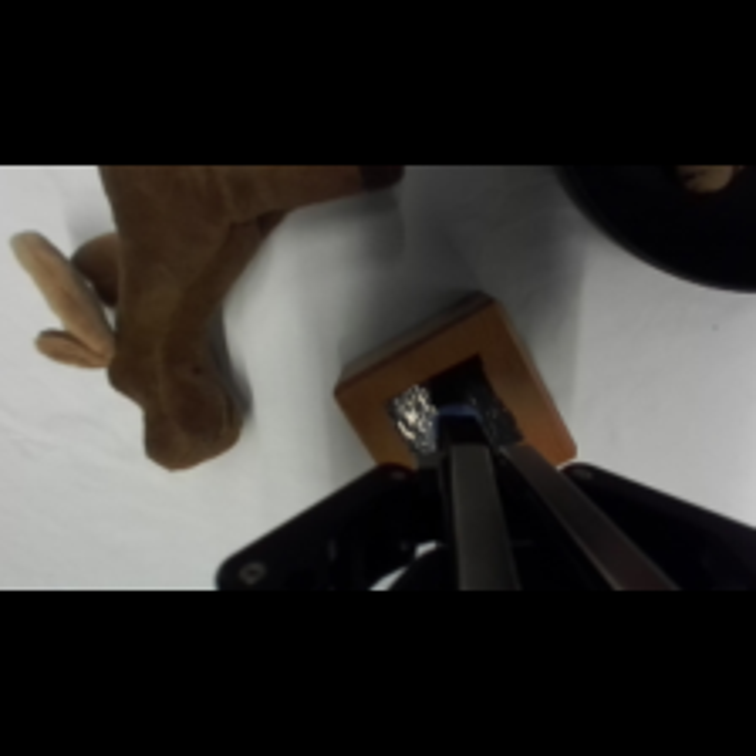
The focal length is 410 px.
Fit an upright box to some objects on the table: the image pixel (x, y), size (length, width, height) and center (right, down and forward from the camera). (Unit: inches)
1. brown moose plush toy: [140, 302], [6.3, 4.5, 2.2], [-3.3, -2.1, 7.5] in

